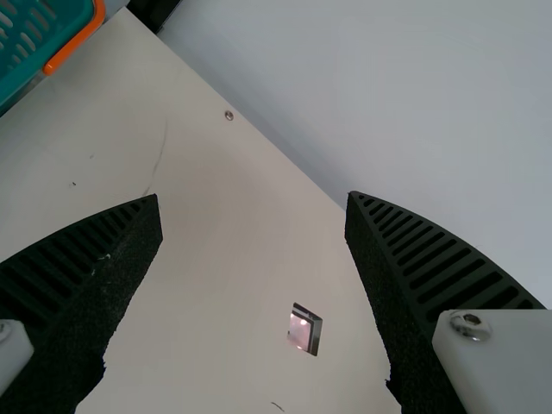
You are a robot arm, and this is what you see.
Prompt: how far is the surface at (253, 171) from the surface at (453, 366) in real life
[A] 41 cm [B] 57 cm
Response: [A]

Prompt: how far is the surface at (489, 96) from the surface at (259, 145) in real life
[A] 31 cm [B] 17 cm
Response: [A]

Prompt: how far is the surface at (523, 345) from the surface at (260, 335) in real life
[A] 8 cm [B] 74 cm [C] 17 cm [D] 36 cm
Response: [D]

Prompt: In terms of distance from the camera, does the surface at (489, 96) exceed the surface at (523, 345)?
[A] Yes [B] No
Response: [A]

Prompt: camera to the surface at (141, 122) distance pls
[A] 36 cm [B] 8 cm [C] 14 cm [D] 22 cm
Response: [A]

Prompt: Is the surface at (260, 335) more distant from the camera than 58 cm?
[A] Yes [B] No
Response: [B]

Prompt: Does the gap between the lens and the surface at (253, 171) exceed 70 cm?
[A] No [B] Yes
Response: [A]

